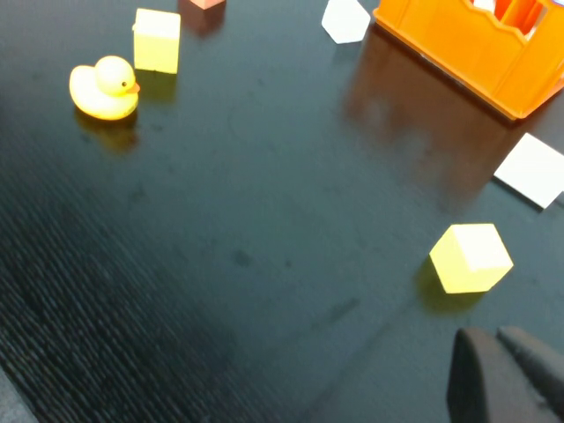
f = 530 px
Before the grasp: does the yellow cube @ <471, 259> fit within a 0.028 m grip aperture? Yes or no?
no
Quick check: width of the yellow duck @ <104, 90>? Reply in plain English.
Around 0.047 m across.
